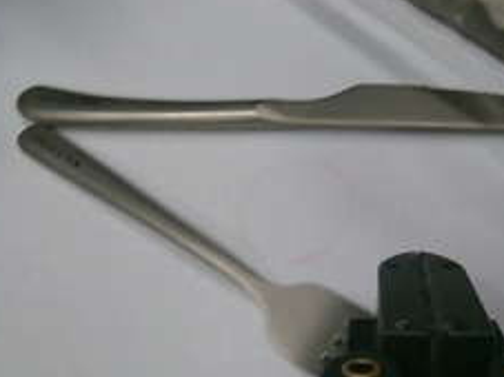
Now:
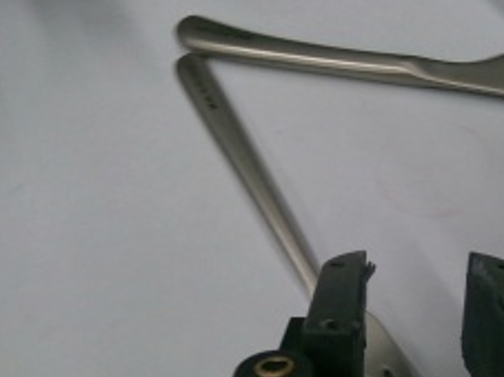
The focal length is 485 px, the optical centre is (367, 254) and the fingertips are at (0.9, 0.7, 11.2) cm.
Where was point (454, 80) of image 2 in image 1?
[307, 118]
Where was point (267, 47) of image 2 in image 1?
[115, 109]
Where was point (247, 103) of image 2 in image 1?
[110, 163]
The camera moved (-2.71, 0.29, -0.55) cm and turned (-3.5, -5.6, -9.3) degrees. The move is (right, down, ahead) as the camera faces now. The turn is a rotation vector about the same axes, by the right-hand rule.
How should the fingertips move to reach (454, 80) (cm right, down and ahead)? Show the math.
Same point in image 1: (307, 118)
Lens distortion: small
With the camera's turn undone = (307, 118) rotated by (3.5, 5.6, 9.3) degrees = (379, 82)
Shift in x = 379 - 454 = -75 px
Pixels from centre = 379 - 367 = 12 px
Depth = (focal length * move right - pixels from centre * move ahead) / shift = (485 * (-2.71) - 12 * (-0.55)) / (-75) = (-1314.35 - (-6.6)) / (-75) = -1307.75 / (-75) = 17.4 cm
Right of the camera = (x - centre x) * depth / focal length = (454 - 367) * 17.4 / 485 = 3.1 cm
Down from the camera = (y - centre y) * depth / focal length = (80 - 254) * 17.4 / 485 = -6.2 cm
From the fingertips = (right, down, depth) - fingertips = (3.1, -6.2, 17.4) - (0.9, 0.7, 11.2) = (2.2, -6.9, 6.2) cm
Would the fingertips close on that exact spot? no
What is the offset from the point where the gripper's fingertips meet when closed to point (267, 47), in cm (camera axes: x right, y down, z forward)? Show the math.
Same point in image 1: (115, 109)
Lens distortion: small
With the camera's turn undone = (115, 109) rotated by (3.5, 5.6, 9.3) degrees = (196, 48)
Shift in x = 196 - 267 = -71 px
Pixels from centre = 196 - 367 = -171 px
Depth = (focal length * move right - pixels from centre * move ahead) / shift = (485 * (-2.71) - (-171) * (-0.55)) / (-71) = (-1314.35 - 94.05) / (-71) = -1408.4 / (-71) = 19.8 cm
Right of the camera = (x - centre x) * depth / focal length = (267 - 367) * 19.8 / 485 = -4.1 cm
Down from the camera = (y - centre y) * depth / focal length = (47 - 254) * 19.8 / 485 = -8.5 cm
From the fingertips = (right, down, depth) - fingertips = (-4.1, -8.5, 19.8) - (0.9, 0.7, 11.2) = (-5.0, -9.2, 8.6) cm
Would the fingertips close on that exact spot? no
